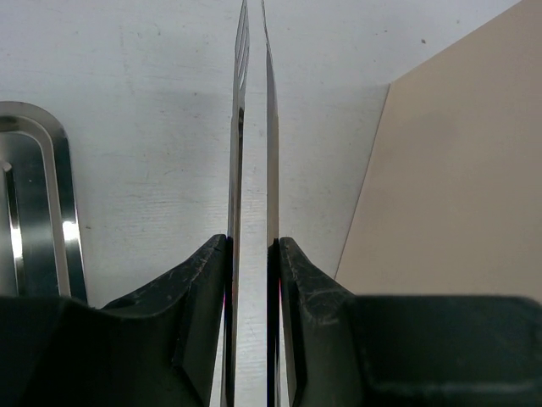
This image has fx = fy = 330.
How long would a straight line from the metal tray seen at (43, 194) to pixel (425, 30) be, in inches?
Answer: about 17.8 in
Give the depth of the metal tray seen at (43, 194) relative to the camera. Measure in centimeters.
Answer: about 25.2 cm
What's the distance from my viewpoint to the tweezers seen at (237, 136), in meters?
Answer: about 0.311 m
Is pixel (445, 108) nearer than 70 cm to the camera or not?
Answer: yes
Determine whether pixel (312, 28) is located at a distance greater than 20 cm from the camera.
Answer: yes
